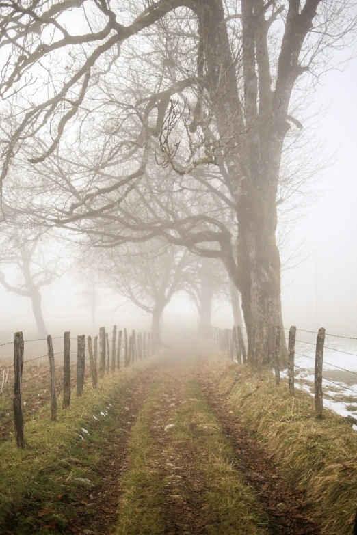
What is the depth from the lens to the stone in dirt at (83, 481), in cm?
484.8
